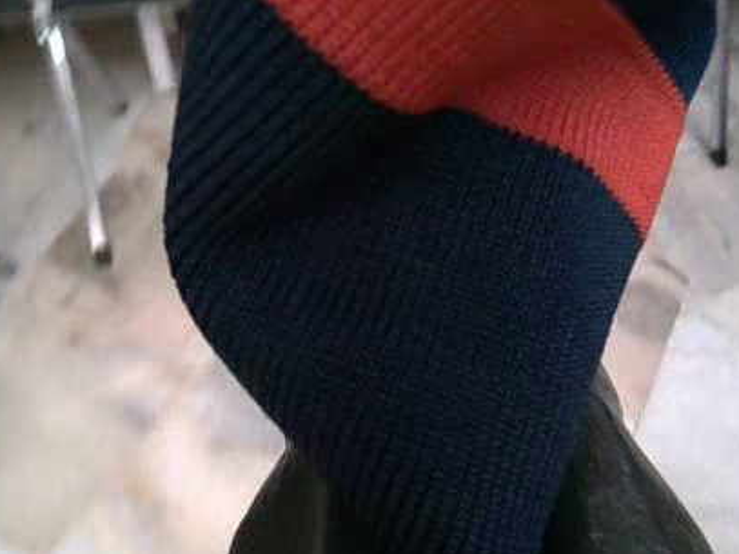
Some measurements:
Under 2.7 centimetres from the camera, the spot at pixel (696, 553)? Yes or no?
No
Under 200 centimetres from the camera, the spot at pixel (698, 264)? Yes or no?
Yes
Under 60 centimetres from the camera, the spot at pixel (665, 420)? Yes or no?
No
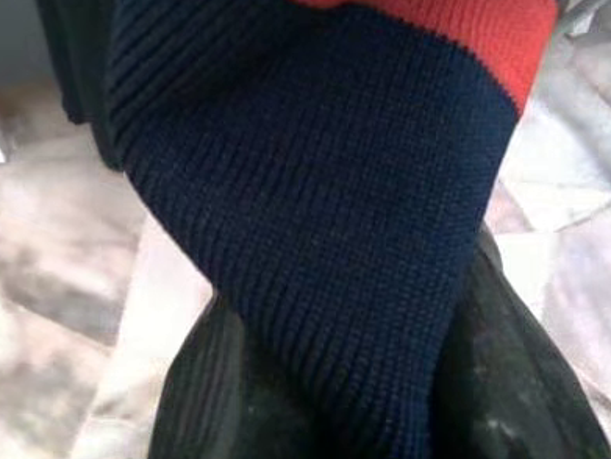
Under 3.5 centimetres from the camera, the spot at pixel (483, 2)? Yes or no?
No
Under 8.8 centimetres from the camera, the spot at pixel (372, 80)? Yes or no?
Yes
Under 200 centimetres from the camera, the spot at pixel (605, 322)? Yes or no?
Yes
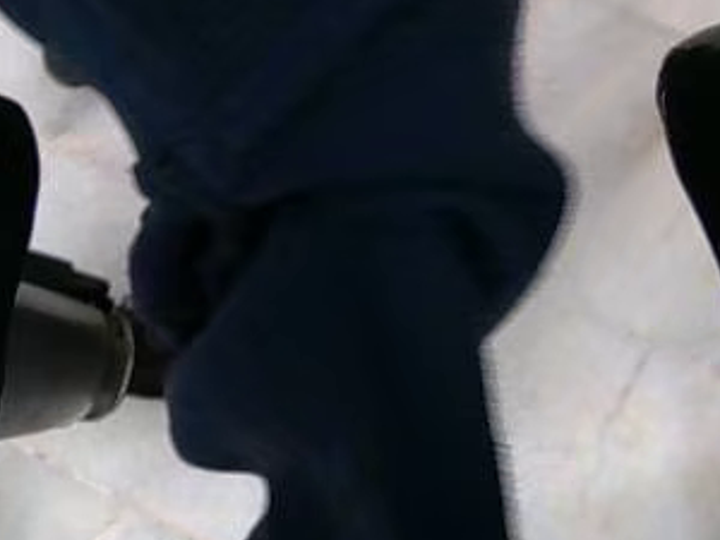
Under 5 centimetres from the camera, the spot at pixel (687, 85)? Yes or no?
No
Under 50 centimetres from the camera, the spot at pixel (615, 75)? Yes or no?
No
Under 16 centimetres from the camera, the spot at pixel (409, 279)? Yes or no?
Yes
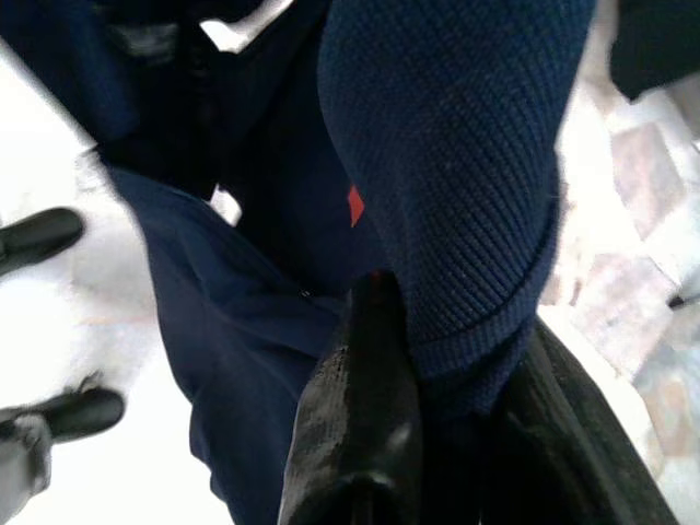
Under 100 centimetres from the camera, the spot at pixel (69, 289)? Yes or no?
Yes
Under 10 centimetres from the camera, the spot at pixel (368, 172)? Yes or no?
Yes
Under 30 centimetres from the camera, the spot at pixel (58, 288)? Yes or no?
No
